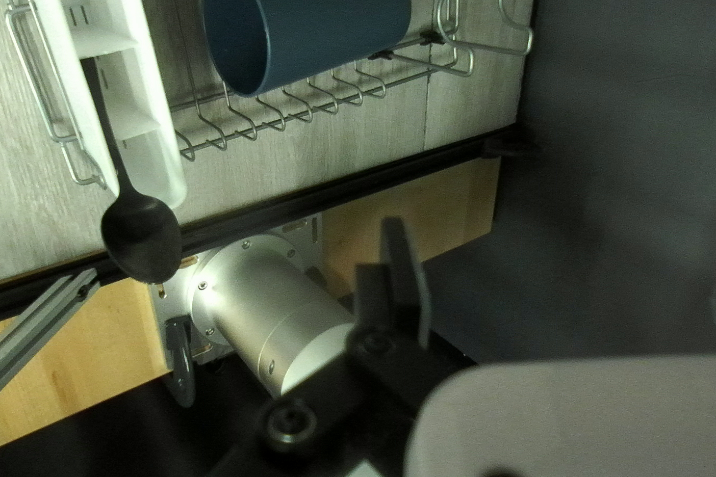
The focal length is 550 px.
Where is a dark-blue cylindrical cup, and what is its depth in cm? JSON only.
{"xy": [301, 17], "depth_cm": 37.1}
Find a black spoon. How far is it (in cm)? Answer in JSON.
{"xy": [141, 229], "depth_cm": 30.1}
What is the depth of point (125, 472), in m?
0.756
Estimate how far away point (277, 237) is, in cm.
53.7
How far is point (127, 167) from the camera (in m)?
0.350
